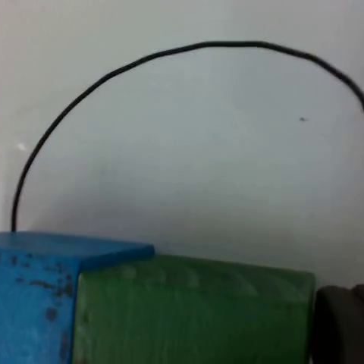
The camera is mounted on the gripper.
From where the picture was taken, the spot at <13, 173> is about 0.164 meters away.
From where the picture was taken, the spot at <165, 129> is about 0.150 meters away.
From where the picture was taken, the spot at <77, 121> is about 0.159 meters away.
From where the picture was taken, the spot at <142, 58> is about 0.154 meters away.
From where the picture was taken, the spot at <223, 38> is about 0.147 meters away.
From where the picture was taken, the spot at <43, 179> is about 0.161 meters away.
